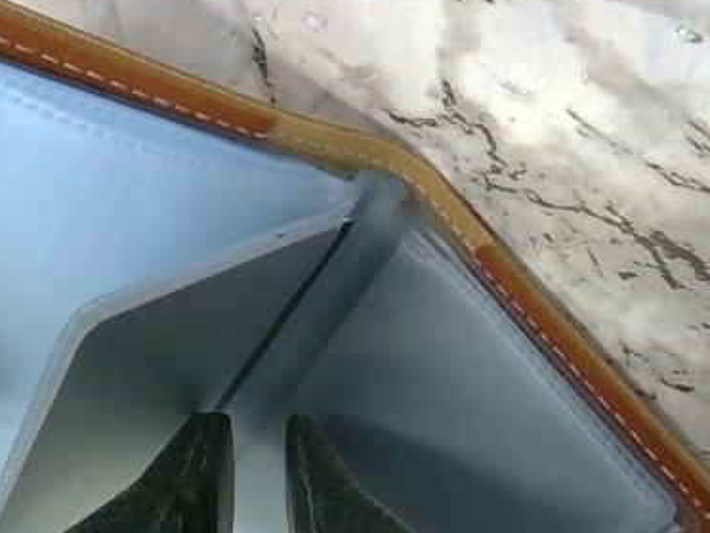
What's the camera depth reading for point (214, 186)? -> 4.5 inches
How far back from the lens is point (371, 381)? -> 5.4 inches
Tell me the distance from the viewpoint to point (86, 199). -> 4.3 inches
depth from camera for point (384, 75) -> 5.3 inches
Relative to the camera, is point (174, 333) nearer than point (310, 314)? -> Yes
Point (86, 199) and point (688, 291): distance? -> 3.2 inches
